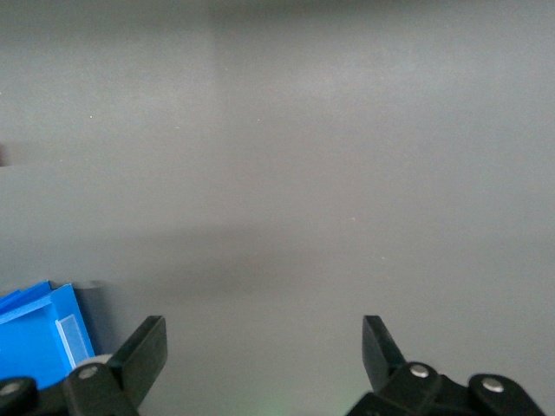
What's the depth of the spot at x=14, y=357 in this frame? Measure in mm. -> 635 mm
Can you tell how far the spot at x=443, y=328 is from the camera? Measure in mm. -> 591 mm
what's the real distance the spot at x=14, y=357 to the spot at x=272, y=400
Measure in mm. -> 500 mm
